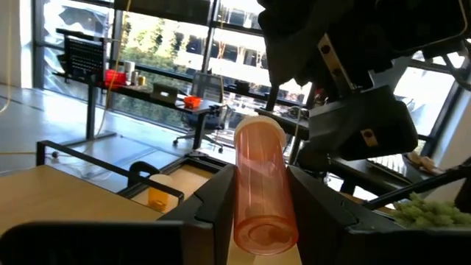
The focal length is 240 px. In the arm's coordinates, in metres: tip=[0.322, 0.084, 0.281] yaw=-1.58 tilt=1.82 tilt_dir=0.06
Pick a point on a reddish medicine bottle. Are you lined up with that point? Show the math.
Reddish medicine bottle: at (262, 183)
Where the gripper would land, going straight down: (259, 176)
Error right in the image ≈ -0.001 m
Error up in the image ≈ -0.013 m
Image right, in the arm's axes = (cos(yaw), sin(yaw)) = (cos(-1.58), sin(-1.58)) = (-0.009, -1.000)
Image up, in the arm's axes = (-sin(yaw), cos(yaw)) = (1.000, -0.009)
Move = error right · image right + error up · image up = -0.001 · (-0.009, -1.000) + (-0.013) · (1.000, -0.009) = (-0.013, 0.001) m
Target = tip + move = (0.322, 0.084) + (-0.013, 0.001) = (0.309, 0.085) m
Length of the move = √((-0.013)² + 0.001²) = 0.013 m
Lined up (within 0.02 m)? 0.013 < 0.02, so yes
